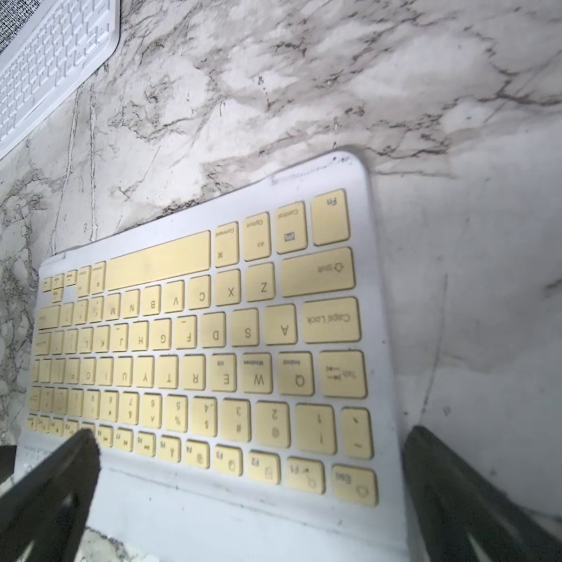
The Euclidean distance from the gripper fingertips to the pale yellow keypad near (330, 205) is 8 centimetres.
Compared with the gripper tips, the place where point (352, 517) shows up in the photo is lower.
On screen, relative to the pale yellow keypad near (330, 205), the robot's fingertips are lower.
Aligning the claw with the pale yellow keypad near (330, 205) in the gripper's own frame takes 3 centimetres right and 6 centimetres up.
